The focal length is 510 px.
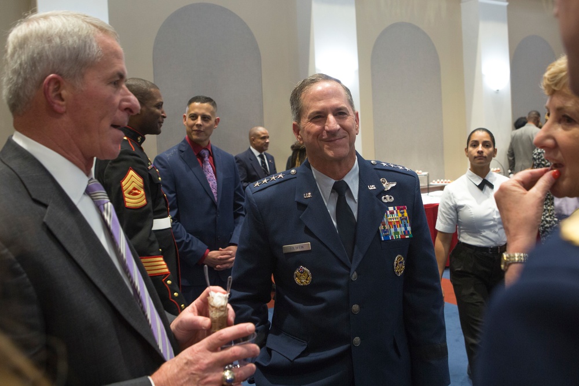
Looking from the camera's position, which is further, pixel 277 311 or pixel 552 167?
pixel 277 311

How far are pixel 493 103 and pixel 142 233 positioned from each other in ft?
29.5

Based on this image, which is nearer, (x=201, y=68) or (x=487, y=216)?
(x=487, y=216)

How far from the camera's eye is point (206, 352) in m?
1.04

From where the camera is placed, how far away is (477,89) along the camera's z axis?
31.8ft

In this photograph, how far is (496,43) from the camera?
9.77 meters

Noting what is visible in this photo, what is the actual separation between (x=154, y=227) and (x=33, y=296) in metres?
1.77

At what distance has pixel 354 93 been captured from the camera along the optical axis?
8.08 meters

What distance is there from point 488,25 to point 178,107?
6178 mm

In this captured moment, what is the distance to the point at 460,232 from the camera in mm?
3455

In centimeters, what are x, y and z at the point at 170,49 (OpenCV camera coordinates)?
(-179, -216, 763)

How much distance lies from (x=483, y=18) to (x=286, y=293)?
371 inches

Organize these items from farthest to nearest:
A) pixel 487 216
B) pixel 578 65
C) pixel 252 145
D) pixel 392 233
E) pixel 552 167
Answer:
pixel 252 145 → pixel 487 216 → pixel 392 233 → pixel 552 167 → pixel 578 65

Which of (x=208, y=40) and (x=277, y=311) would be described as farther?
(x=208, y=40)

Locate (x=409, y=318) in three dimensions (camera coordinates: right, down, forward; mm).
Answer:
(438, 456, 1848)

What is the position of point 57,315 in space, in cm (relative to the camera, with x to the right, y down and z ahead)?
(-43, 23, 94)

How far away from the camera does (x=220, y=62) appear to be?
809cm

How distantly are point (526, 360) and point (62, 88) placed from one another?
104cm

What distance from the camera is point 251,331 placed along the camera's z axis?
107 centimetres

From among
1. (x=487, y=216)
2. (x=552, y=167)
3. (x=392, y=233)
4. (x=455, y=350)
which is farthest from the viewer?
(x=455, y=350)

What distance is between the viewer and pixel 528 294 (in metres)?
0.45

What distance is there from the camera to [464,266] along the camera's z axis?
11.0 feet

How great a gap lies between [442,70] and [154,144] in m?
5.82
